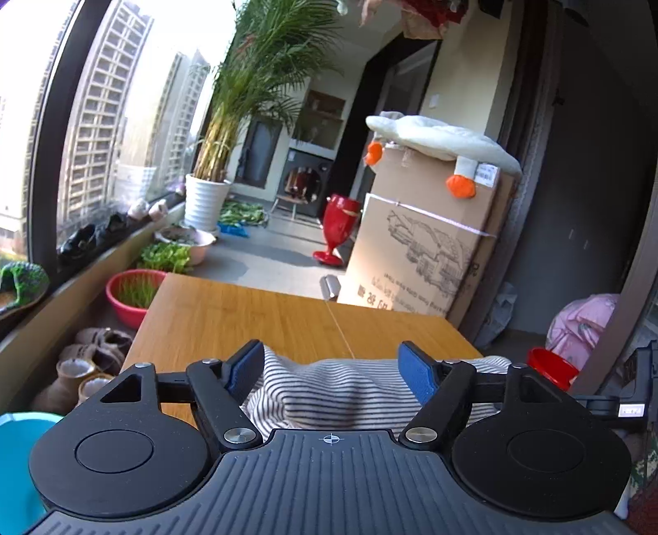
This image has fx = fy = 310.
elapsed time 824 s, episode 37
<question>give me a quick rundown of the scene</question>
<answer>This looks like an enclosed balcony with big windows on the left and tall buildings outside. Potted plants and shoes sit along the window side, and a wooden table with a striped cloth is right in front of the gripper. A large cardboard box with a white plush on top stands behind the table to the right.</answer>
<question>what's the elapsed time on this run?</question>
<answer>The elapsed time is 824 s.</answer>
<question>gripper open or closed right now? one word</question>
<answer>Open</answer>
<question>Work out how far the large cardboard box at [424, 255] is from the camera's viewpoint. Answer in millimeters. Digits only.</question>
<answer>967</answer>
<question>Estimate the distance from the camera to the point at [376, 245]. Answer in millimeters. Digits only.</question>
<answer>1144</answer>
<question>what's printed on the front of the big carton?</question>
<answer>It has a dark line drawing of what looks like a chair or machine, plus a QR-style code near the bottom.</answer>
